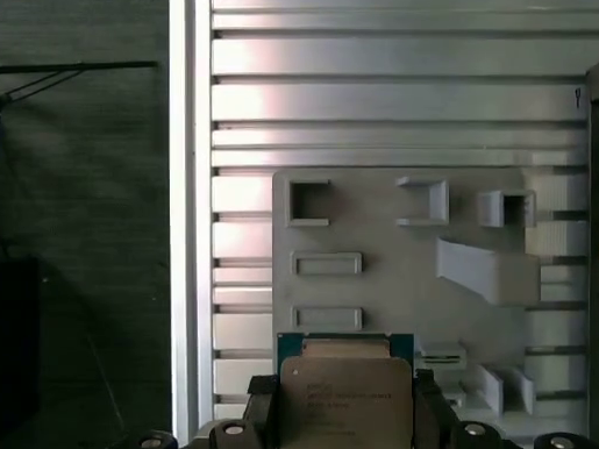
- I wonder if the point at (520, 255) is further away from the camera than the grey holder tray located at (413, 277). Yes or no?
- no
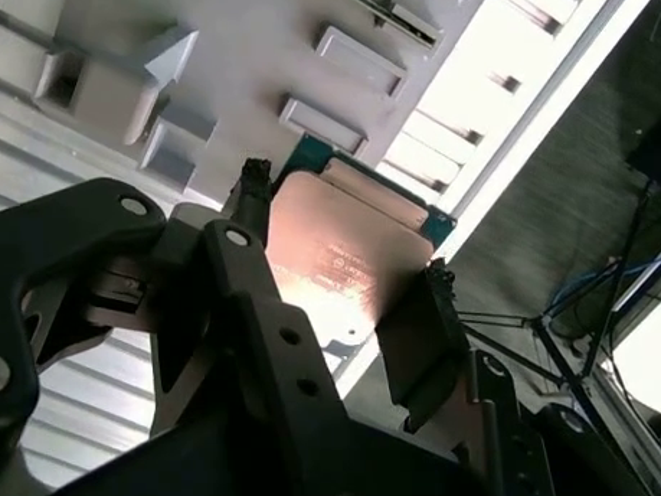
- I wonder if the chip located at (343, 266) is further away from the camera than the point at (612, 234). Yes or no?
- no
